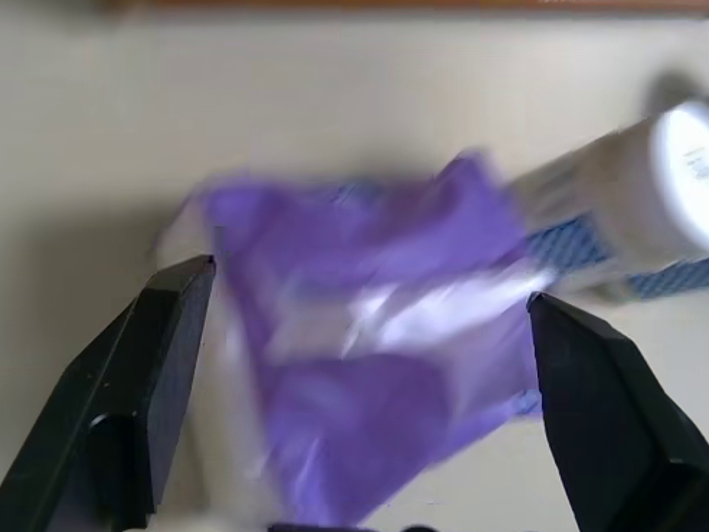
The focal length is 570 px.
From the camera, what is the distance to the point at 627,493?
77 millimetres

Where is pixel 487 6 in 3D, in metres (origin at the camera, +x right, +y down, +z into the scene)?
(0.066, -0.129, 0.280)

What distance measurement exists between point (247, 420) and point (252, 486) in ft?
0.048

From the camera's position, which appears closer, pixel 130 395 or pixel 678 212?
pixel 130 395

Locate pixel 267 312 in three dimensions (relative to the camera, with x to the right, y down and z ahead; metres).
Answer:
(-0.019, 0.010, 0.127)

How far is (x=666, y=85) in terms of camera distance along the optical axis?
0.340 metres

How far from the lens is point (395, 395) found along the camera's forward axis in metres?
0.131

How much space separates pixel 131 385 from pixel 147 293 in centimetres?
1.9

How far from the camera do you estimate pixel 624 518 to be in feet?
0.255

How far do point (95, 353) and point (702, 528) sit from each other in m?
0.080

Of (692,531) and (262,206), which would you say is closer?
(692,531)

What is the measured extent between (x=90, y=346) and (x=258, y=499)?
0.065 meters

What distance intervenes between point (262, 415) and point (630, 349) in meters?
0.075

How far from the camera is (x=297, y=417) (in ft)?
0.410

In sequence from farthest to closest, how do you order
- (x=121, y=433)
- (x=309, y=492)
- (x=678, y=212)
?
(x=678, y=212)
(x=309, y=492)
(x=121, y=433)

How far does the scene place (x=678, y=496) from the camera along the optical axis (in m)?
0.072

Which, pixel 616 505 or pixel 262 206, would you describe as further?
pixel 262 206

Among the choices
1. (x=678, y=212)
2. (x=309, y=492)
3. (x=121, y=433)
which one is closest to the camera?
(x=121, y=433)

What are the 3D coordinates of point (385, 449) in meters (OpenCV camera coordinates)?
(0.007, 0.041, 0.129)

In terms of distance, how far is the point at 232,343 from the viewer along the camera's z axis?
0.418ft

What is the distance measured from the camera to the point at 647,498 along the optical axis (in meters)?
0.074

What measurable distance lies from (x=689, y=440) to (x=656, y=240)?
0.422 ft

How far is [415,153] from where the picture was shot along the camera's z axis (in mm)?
225
